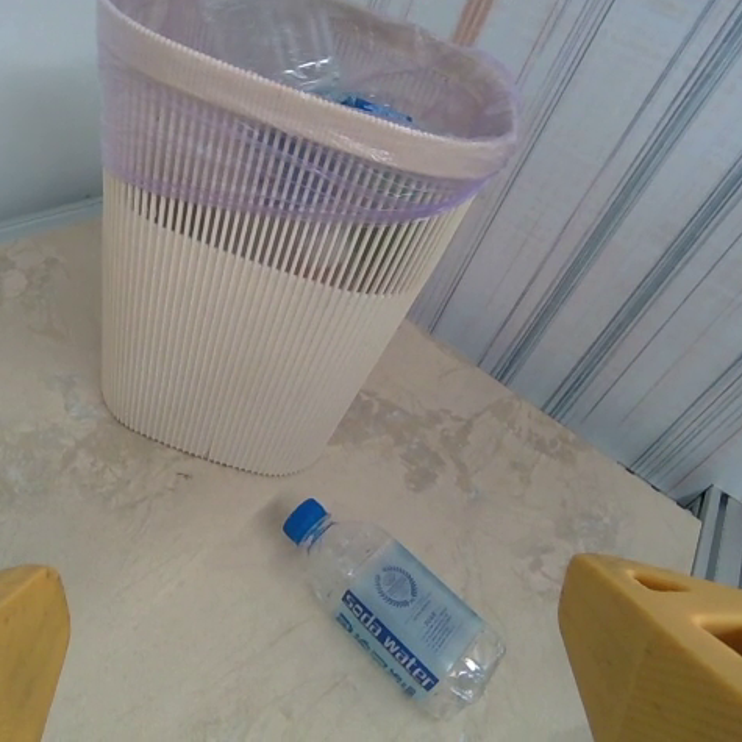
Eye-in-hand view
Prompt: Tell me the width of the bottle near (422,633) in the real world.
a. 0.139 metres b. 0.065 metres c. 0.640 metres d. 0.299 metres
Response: b. 0.065 metres

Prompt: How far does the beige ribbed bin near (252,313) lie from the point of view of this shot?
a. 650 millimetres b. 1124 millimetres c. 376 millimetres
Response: c. 376 millimetres

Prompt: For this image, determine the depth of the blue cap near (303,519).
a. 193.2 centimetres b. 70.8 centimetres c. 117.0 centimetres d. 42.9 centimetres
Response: d. 42.9 centimetres

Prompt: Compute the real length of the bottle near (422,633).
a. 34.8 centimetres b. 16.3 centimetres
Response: b. 16.3 centimetres

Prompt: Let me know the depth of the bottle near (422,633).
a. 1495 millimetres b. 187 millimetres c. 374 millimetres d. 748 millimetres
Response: c. 374 millimetres

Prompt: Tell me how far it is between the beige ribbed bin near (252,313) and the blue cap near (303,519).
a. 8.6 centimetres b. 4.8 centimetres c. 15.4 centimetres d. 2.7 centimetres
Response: c. 15.4 centimetres

